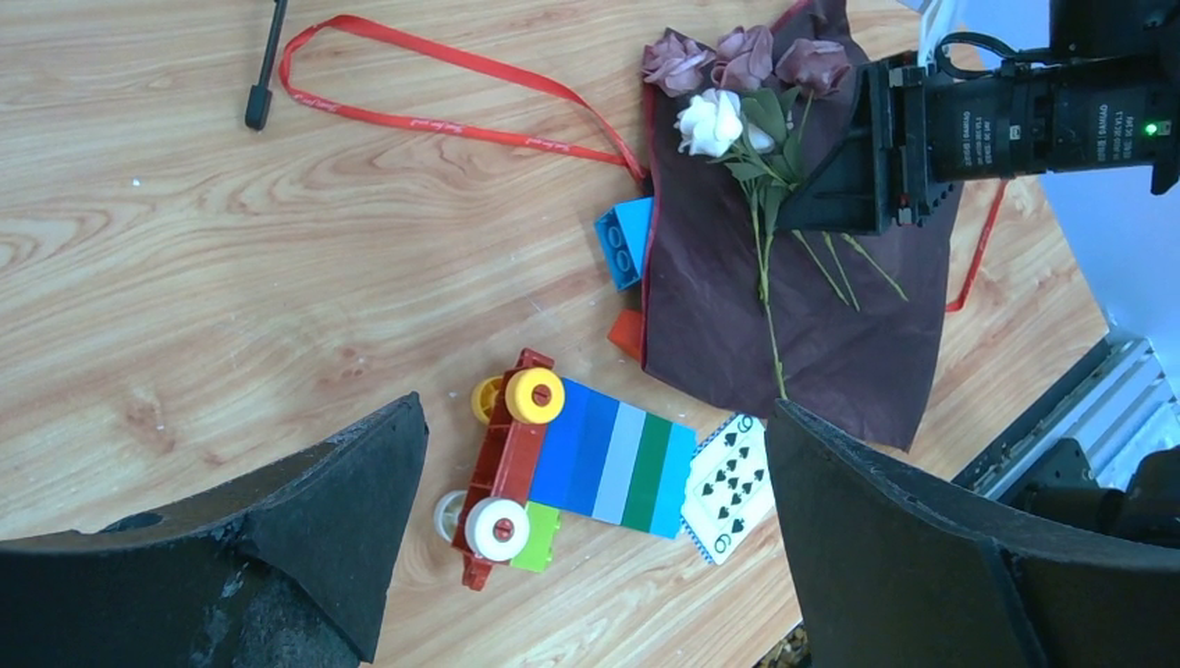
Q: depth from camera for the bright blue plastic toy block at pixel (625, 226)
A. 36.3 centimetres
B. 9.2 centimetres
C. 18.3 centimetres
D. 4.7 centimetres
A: A.
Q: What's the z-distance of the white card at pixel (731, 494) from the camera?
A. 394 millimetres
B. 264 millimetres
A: A.
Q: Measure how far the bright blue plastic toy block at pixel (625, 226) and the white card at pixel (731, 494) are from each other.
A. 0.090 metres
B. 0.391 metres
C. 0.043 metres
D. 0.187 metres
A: D.
